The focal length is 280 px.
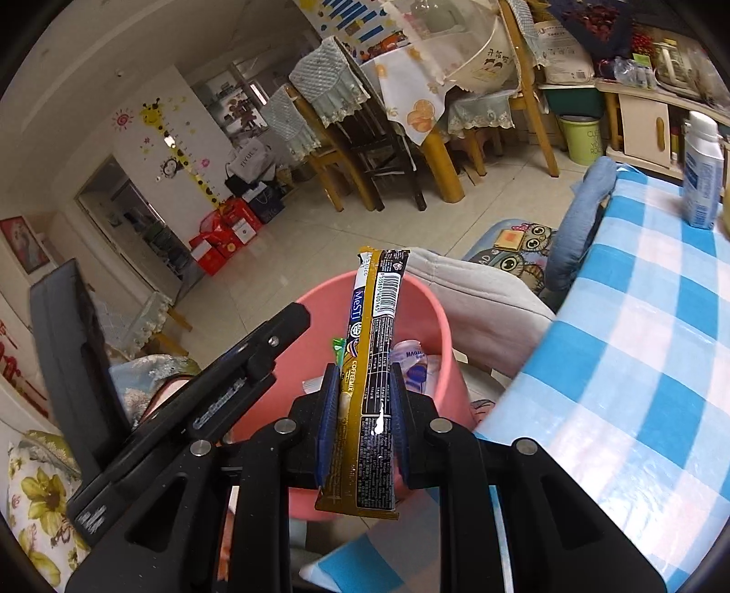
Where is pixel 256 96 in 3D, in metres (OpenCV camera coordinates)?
(-1.609, -2.986, 3.052)

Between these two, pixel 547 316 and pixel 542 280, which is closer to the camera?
pixel 547 316

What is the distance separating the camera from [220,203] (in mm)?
2687

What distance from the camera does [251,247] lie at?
8.206ft

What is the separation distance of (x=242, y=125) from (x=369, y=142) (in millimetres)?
3030

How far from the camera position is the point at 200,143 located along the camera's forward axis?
233.5 centimetres

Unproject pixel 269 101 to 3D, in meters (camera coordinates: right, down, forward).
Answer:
(-0.552, -1.135, 1.218)

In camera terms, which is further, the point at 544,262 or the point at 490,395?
the point at 544,262

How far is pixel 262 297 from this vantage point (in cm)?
165.4

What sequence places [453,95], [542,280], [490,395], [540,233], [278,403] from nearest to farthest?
[278,403], [490,395], [542,280], [540,233], [453,95]

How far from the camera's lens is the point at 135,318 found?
1.527 m

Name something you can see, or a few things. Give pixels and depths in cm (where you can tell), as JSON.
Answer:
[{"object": "gold coffee-mix sachet", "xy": [375, 365], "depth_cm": 11.8}, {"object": "checked counter", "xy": [638, 365]}]

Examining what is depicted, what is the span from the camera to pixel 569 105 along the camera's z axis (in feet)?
2.645

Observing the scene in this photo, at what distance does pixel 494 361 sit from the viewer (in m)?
0.277

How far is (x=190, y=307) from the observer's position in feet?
7.803

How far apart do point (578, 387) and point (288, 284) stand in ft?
5.105

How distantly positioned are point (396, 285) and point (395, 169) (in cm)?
137.3

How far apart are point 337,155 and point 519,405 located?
1602 mm
